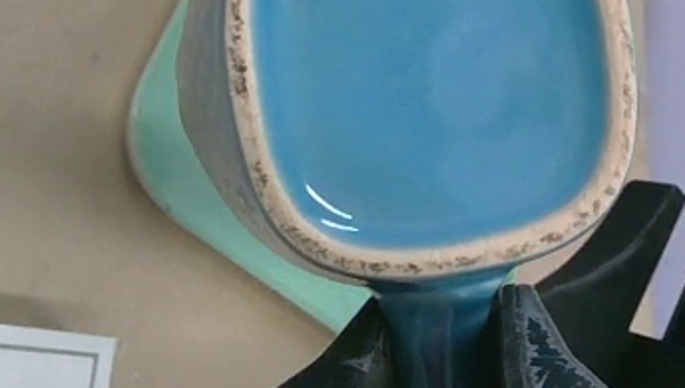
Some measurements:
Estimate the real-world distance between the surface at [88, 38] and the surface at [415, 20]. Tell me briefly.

Measured in 3D, the distance from the surface at [88, 38] to the surface at [415, 20] is 30.2 cm.

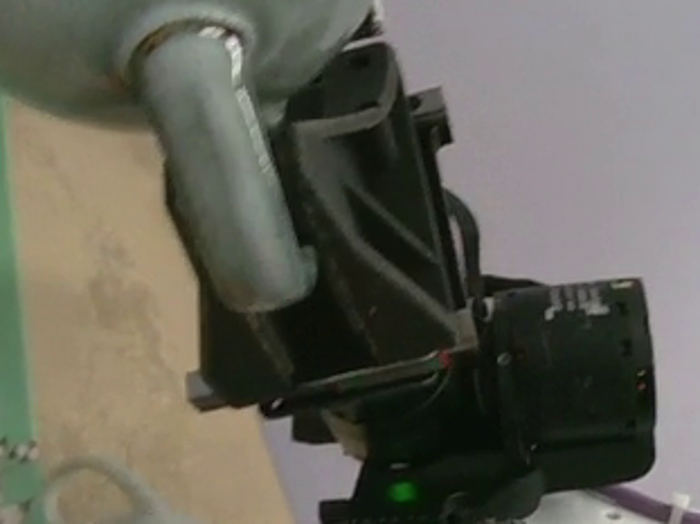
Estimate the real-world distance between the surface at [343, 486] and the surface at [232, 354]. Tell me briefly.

Measured in 3D, the distance from the surface at [343, 486] to the surface at [232, 354] is 58.7 cm.

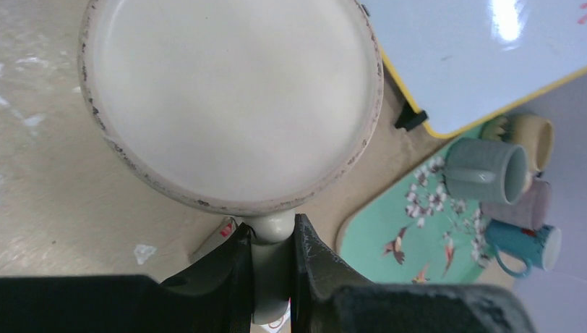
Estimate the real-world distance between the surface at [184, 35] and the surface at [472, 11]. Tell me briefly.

Measured in 3D, the distance from the surface at [184, 35] to the surface at [472, 11] is 32.1 cm.

